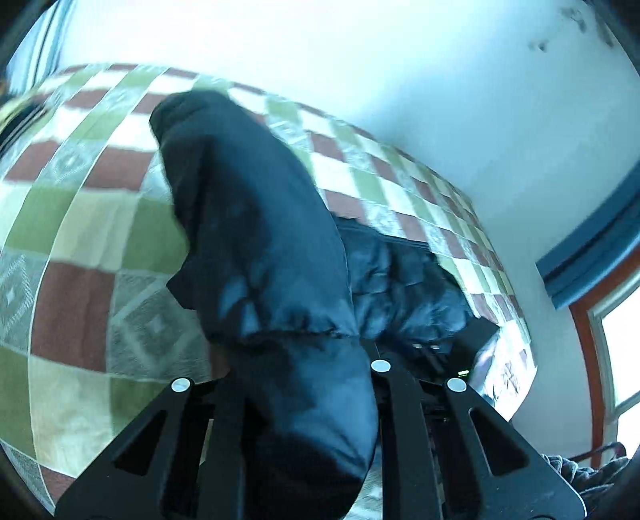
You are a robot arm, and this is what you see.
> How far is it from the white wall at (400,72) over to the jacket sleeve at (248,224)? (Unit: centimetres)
67.7cm
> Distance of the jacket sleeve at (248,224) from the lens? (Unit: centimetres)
8.8cm
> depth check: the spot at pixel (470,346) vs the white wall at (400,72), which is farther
The white wall at (400,72)
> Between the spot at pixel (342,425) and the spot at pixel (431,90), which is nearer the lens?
The spot at pixel (342,425)
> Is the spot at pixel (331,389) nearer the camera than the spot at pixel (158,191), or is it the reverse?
The spot at pixel (331,389)
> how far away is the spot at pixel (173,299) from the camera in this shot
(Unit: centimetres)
18.2cm
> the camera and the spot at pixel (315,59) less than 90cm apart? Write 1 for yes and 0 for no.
1
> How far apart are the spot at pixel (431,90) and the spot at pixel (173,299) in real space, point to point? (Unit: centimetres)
78.2cm
